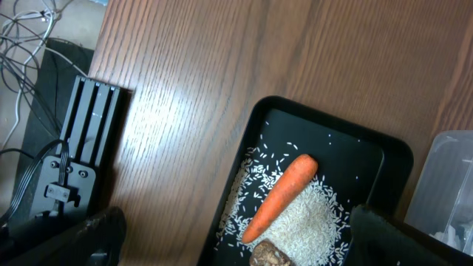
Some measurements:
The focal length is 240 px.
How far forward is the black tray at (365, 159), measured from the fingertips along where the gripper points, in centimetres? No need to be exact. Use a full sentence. Only counting the approach direction, the black tray at (365, 159) is forward of the fingertip plane by 18 cm.
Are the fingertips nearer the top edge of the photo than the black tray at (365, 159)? No.
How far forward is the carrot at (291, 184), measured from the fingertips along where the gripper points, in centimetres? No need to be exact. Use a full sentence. Only counting the approach direction, the carrot at (291, 184) is forward of the fingertip plane by 16 cm.
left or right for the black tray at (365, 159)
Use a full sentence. Relative to the end effector, the black tray at (365, 159) falls on the right.
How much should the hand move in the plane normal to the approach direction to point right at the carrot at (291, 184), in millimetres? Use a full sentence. The alignment correction needed for the carrot at (291, 184) in the gripper's frame is 63 mm to the right and 105 mm down.
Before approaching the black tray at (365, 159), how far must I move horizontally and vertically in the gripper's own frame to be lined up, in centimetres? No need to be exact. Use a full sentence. To center the black tray at (365, 159) on the tool axis, the gripper moves 16 cm to the right and 9 cm down.
